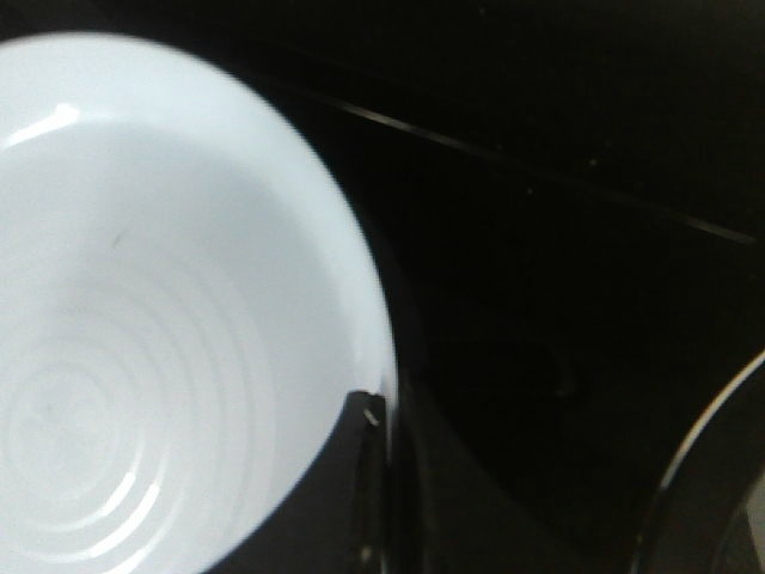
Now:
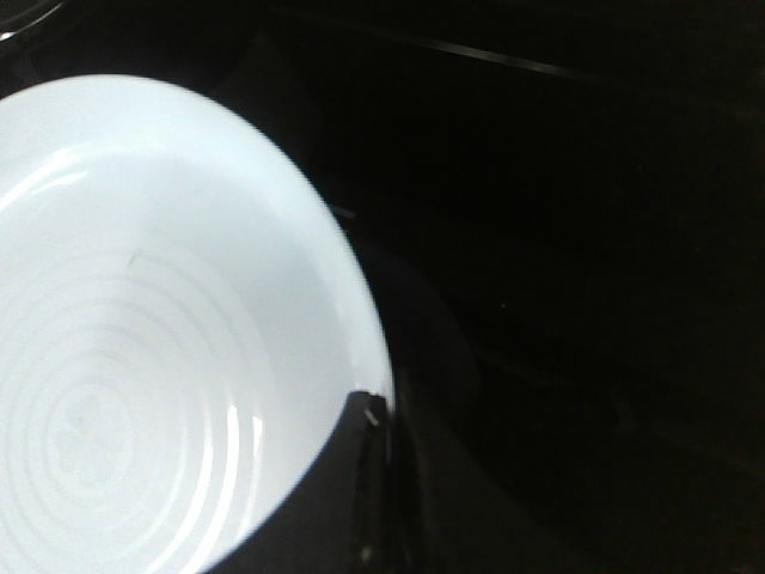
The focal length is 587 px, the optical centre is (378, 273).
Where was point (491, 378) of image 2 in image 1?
out of view
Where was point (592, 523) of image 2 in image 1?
out of view
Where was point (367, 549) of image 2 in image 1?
on the gripper
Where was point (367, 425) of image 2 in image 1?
on the gripper
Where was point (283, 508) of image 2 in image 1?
on the gripper
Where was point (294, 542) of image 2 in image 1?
on the gripper
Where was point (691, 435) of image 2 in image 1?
out of view
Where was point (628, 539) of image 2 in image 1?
out of view
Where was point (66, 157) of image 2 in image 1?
out of view
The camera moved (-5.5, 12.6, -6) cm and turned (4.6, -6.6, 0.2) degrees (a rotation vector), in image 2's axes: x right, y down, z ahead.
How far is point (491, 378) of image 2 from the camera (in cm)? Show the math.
Match in image 1: out of view, so can't triangulate
Depth by eye ≈ 17.4 cm
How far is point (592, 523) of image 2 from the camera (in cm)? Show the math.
Match in image 1: out of view, so can't triangulate
Depth by eye ≈ 15.9 cm
